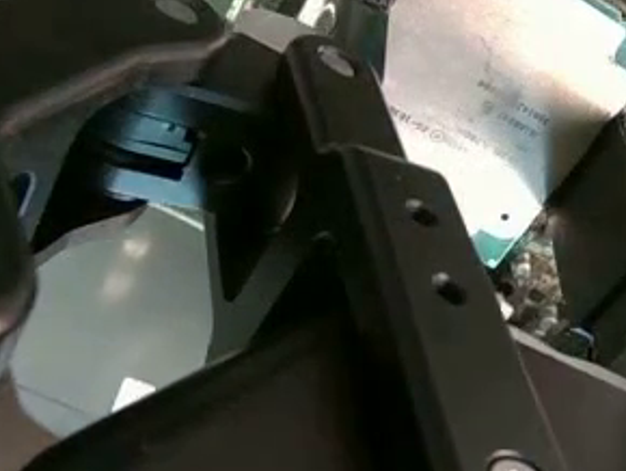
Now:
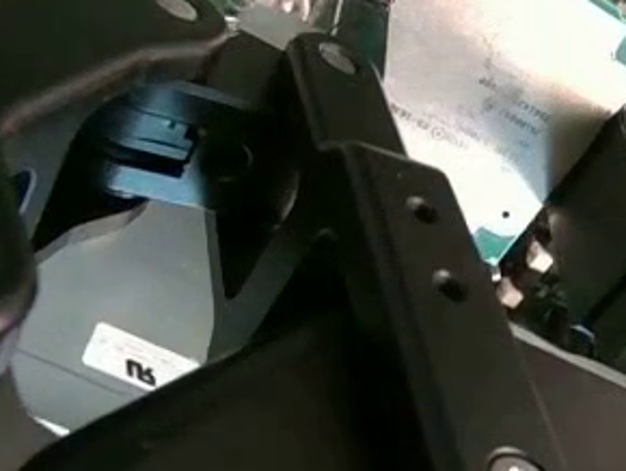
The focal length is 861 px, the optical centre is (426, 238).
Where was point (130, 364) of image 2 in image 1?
hidden
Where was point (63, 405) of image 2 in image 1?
hidden
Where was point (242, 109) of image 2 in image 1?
on the gripper
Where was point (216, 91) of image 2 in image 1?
on the gripper
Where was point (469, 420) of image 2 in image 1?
on the gripper
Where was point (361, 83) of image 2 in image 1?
on the gripper
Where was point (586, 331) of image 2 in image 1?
on the gripper
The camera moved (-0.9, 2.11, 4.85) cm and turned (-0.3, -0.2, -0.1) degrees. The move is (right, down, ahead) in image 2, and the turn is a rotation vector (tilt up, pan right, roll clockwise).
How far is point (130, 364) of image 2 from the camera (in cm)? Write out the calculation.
Same point in image 1: hidden, so can't triangulate
Depth by eye ≈ 22.8 cm
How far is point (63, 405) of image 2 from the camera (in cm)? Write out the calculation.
Same point in image 1: hidden, so can't triangulate
Depth by eye ≈ 20.6 cm
